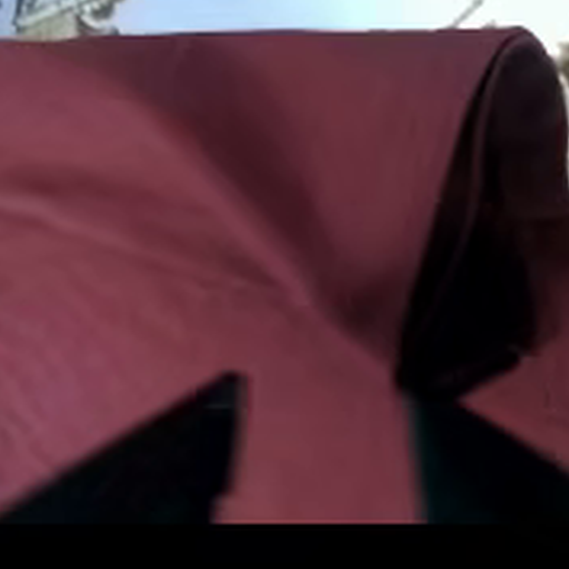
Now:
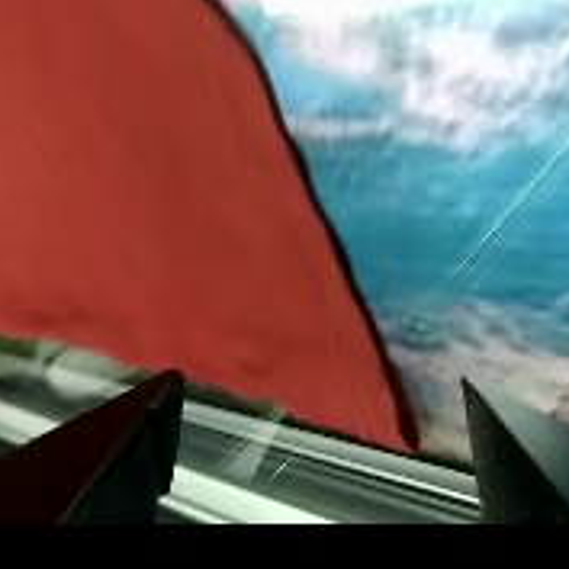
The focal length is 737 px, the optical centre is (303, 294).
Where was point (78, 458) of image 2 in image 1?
on the gripper
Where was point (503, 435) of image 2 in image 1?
on the gripper
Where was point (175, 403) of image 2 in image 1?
on the gripper
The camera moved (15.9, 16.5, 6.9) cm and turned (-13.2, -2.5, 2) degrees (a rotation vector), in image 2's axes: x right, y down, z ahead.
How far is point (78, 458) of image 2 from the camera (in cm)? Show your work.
Match in image 1: it moves with the camera, so can't triangulate
Depth by eye ~ 11.7 cm
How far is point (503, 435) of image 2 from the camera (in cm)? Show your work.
Match in image 1: it moves with the camera, so can't triangulate
Depth by eye ~ 14.0 cm
